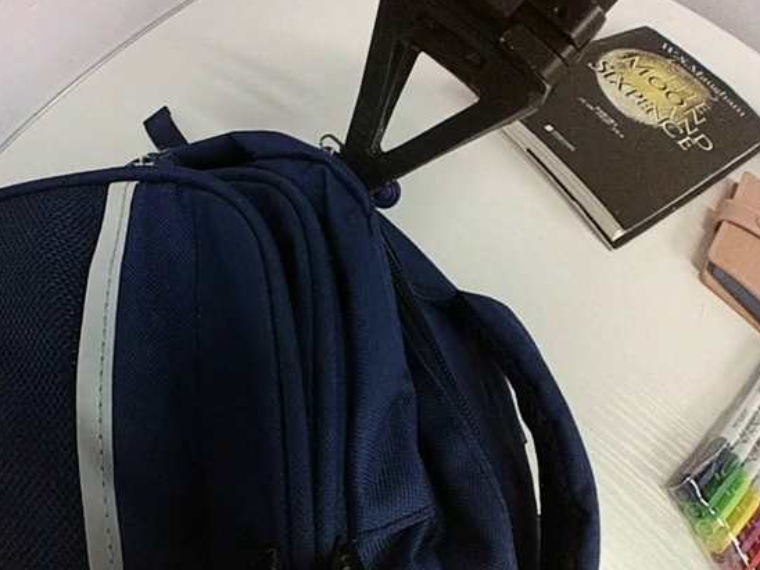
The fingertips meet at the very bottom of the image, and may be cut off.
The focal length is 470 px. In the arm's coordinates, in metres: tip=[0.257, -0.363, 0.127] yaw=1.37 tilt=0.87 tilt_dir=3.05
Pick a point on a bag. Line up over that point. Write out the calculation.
Bag: pixel (203, 422)
Going straight down, the gripper lands at: (314, 559)
Gap right in the image ≈ -0.028 m
Gap up in the image ≈ 0.032 m
Image right, in the arm's axes = (cos(yaw), sin(yaw)) = (cos(1.37), sin(1.37)) = (0.199, 0.980)
Image up, in the arm's axes = (-sin(yaw), cos(yaw)) = (-0.980, 0.199)
Move = gap right × image right + gap up × image up = -0.028 × (0.199, 0.980) + 0.032 × (-0.980, 0.199) = (-0.037, -0.021) m
Target = tip + move = (0.257, -0.363) + (-0.037, -0.021) = (0.220, -0.384) m
Length of the move = √((-0.037)² + (-0.021)²) = 0.043 m
Already lined up (within 0.02 m)? 0.043 ≥ 0.02, so no
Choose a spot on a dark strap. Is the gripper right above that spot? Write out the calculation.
Dark strap: pixel (162, 131)
Going straight down, the gripper lands at: (314, 559)
Gap right in the image ≈ -0.137 m
Gap up in the image ≈ 0.286 m
Image right, in the arm's axes = (cos(yaw), sin(yaw)) = (cos(1.37), sin(1.37)) = (0.199, 0.980)
Image up, in the arm's axes = (-sin(yaw), cos(yaw)) = (-0.980, 0.199)
Move = gap right × image right + gap up × image up = -0.137 × (0.199, 0.980) + 0.286 × (-0.980, 0.199) = (-0.308, -0.077) m
Target = tip + move = (0.257, -0.363) + (-0.308, -0.077) = (-0.051, -0.440) m
Length of the move = √((-0.308)² + (-0.077)²) = 0.317 m
Lined up (within 0.02 m)? 0.317 ≥ 0.02, so no
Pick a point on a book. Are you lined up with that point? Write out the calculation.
Book: pixel (640, 128)
Going straight down, the gripper lands at: (314, 559)
Gap right in the image ≈ 0.213 m
Gap up in the image ≈ 0.230 m
Image right, in the arm's axes = (cos(yaw), sin(yaw)) = (cos(1.37), sin(1.37)) = (0.199, 0.980)
Image up, in the arm's axes = (-sin(yaw), cos(yaw)) = (-0.980, 0.199)
Move = gap right × image right + gap up × image up = 0.213 × (0.199, 0.980) + 0.230 × (-0.980, 0.199) = (-0.183, 0.255) m
Target = tip + move = (0.257, -0.363) + (-0.183, 0.255) = (0.074, -0.108) m
Length of the move = √((-0.183)² + 0.255²) = 0.314 m
Lined up (within 0.02 m)? 0.314 ≥ 0.02, so no
